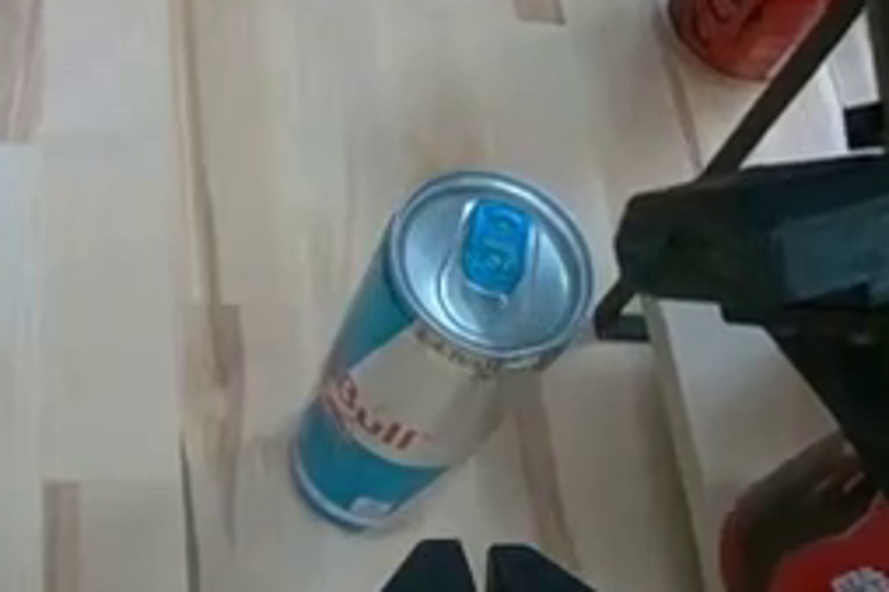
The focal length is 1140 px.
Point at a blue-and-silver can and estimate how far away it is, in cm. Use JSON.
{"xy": [474, 299], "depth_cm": 26.8}
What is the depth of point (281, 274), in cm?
41.2
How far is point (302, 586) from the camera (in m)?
0.366
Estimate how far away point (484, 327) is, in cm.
26.5
